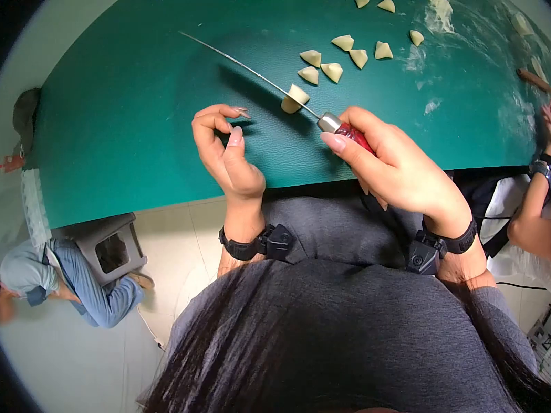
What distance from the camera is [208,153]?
0.205 meters

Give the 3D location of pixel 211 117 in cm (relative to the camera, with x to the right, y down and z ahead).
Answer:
(-6.5, -8.8, 19.2)

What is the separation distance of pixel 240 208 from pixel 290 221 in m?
0.132

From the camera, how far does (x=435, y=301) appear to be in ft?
0.481

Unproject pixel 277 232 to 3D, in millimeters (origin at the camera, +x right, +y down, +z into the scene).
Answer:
(2, 35, 289)

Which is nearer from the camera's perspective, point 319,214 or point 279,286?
point 279,286

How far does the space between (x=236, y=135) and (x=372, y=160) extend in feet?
0.412

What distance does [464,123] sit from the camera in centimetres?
21.6

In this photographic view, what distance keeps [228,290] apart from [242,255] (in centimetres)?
6.7

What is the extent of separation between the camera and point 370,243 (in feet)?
0.991

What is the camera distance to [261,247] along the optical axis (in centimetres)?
30.8

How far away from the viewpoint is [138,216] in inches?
52.30

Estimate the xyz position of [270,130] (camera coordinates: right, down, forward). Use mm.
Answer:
(-8, -101, 270)

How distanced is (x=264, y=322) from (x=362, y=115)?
0.207 m

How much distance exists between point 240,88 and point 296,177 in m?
0.149

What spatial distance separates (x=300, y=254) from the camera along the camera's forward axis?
326 mm

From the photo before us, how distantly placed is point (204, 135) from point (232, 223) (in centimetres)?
12.5

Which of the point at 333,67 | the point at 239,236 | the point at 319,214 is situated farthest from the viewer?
the point at 319,214

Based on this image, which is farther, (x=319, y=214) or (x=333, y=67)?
(x=319, y=214)

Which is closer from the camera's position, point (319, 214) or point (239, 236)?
point (239, 236)

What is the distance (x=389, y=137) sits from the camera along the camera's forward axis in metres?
0.148

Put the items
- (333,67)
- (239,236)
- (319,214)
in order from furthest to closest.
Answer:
(319,214) → (239,236) → (333,67)

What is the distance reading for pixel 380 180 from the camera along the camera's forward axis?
155 mm
